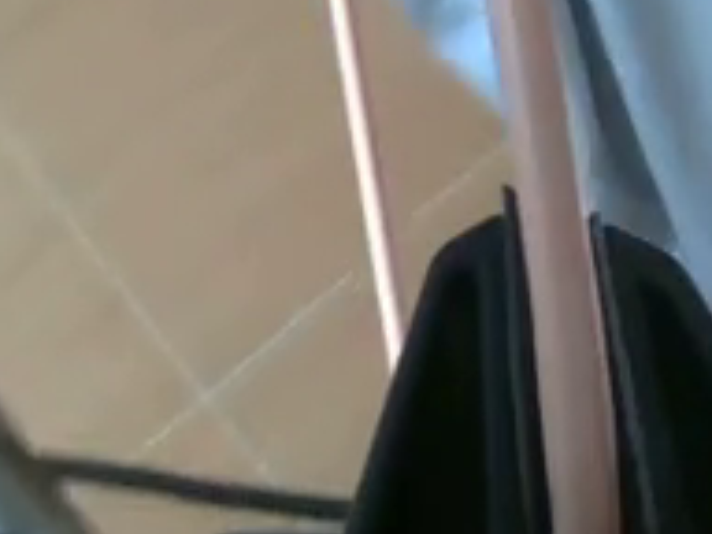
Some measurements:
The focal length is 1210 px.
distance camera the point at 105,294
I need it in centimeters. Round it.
Close to 131 centimeters.
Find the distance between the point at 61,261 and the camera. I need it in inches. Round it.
The camera is 53 inches from the point at 61,261.
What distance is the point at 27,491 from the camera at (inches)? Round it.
It's 17 inches away.
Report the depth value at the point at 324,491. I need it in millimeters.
About 1157 millimeters from the camera.
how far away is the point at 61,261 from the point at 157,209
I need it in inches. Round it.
I'd say 5 inches.
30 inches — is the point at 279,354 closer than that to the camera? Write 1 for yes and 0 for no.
0
